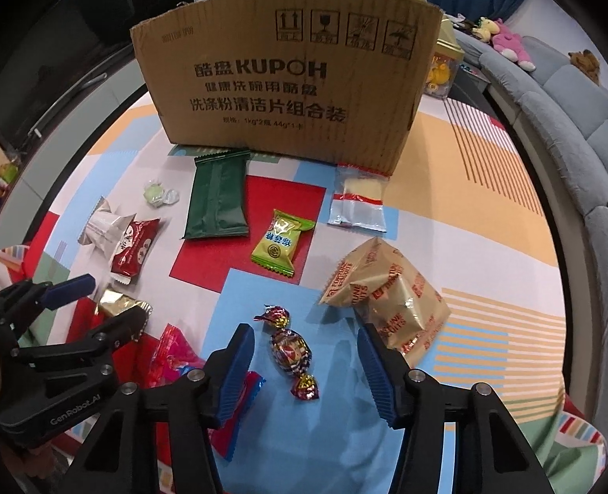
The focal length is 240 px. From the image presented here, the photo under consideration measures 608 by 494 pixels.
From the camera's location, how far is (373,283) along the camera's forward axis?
12.0 cm

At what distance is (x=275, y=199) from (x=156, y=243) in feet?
0.355

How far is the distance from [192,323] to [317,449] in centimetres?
11.7

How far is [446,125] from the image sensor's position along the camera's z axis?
25.8cm

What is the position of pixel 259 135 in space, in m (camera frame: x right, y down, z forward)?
(-0.039, -0.099, 0.195)

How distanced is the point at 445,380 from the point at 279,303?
0.418 ft

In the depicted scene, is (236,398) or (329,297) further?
(329,297)

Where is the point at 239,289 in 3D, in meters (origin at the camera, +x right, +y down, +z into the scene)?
(-0.044, 0.029, 0.159)

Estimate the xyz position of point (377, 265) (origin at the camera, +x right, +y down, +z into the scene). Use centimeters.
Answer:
(4.0, 1.0, 12.8)

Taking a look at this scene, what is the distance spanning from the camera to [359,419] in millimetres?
117

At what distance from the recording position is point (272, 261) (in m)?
0.162

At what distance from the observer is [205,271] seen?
165mm

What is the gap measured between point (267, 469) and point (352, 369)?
8.8cm

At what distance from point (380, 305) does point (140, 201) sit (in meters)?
0.235

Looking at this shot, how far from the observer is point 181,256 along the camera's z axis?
17.1 cm

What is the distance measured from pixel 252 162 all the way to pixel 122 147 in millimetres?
230

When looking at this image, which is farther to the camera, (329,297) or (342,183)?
(342,183)

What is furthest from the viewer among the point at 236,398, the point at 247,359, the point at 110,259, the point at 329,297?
the point at 110,259

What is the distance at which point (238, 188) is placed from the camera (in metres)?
0.187

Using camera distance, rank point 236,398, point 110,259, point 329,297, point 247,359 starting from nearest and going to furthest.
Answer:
point 236,398, point 247,359, point 329,297, point 110,259

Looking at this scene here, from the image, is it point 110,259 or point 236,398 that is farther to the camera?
point 110,259

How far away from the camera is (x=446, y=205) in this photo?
0.191 m

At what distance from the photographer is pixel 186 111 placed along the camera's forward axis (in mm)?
182
